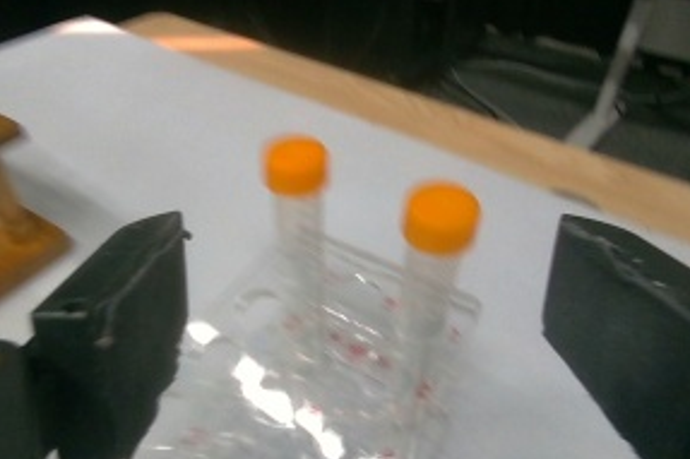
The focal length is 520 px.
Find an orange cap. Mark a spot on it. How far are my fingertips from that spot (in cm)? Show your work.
Where the fingertips would meet: pixel (355, 248), depth ≈ 11.2 cm
Orange cap: pixel (443, 210), depth ≈ 14.1 cm
Forward = object depth - fingertip depth = 14.1 - 11.2 = 2.9 cm
Right of the fingertips ≈ 2.6 cm
Down from the fingertips ≈ -0.9 cm
Total distance = √(forward² + right² + down²) = √(2.9² + 2.6² + (-0.9)²) = 4.0 cm
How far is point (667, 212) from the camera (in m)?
0.351
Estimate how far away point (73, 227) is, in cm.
32.4
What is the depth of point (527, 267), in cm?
28.9
